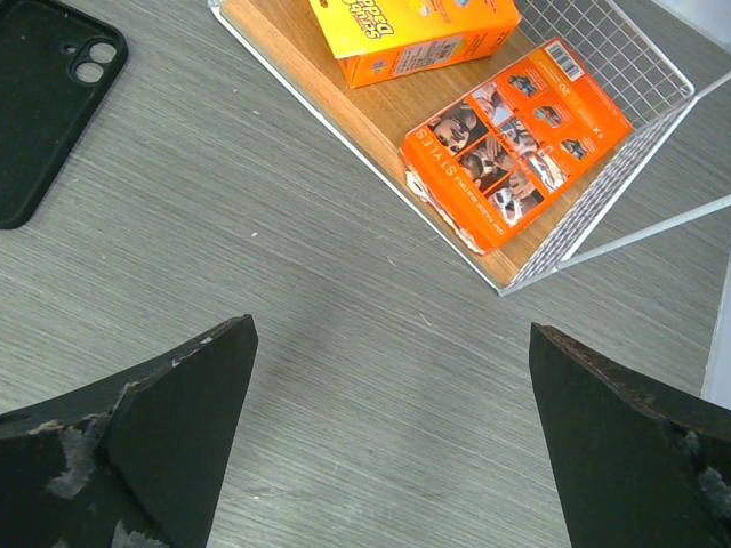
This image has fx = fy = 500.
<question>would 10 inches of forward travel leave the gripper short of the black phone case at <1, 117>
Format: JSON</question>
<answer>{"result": false}</answer>
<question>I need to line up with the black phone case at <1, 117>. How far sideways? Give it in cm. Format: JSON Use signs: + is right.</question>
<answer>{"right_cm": -24.3}</answer>
